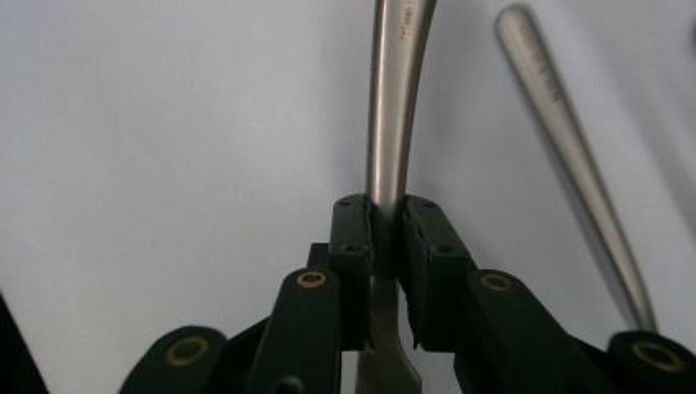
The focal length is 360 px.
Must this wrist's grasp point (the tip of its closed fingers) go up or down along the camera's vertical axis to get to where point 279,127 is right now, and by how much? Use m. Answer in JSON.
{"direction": "up", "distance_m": 0.033}

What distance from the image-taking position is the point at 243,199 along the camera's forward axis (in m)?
0.133

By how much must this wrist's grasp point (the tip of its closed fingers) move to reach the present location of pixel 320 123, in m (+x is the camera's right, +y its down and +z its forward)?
(-0.019, -0.034, 0.021)

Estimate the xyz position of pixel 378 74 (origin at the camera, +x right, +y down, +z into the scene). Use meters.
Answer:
(0.007, -0.029, 0.085)

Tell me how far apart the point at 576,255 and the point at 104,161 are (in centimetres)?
17.9

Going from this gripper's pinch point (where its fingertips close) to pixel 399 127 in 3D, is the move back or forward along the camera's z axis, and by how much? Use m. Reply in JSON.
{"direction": "back", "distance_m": 0.024}

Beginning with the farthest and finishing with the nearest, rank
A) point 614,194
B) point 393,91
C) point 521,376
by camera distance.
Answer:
point 614,194
point 393,91
point 521,376

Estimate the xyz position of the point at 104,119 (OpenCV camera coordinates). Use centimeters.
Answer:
(-9.3, -3.0, 13.5)

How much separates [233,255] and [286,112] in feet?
0.186

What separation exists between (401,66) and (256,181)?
72mm

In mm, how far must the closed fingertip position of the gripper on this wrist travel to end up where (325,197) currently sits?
27

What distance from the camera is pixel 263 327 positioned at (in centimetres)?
6.7

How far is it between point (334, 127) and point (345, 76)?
0.020 meters

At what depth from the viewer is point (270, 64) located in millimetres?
134

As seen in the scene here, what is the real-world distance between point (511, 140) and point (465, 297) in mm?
81

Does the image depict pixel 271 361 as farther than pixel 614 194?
No

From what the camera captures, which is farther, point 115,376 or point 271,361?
point 115,376

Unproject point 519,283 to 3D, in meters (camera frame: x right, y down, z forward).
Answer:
(0.033, 0.017, 0.069)

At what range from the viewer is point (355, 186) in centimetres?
13.2

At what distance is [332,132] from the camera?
133 millimetres

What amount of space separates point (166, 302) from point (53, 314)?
0.044 m

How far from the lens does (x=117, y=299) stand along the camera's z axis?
133mm

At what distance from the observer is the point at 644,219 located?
0.129 meters

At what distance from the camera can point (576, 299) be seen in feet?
0.420

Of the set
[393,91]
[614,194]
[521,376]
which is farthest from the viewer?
[614,194]

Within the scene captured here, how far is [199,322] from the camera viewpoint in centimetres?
13.2

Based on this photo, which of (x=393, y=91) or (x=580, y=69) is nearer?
(x=393, y=91)
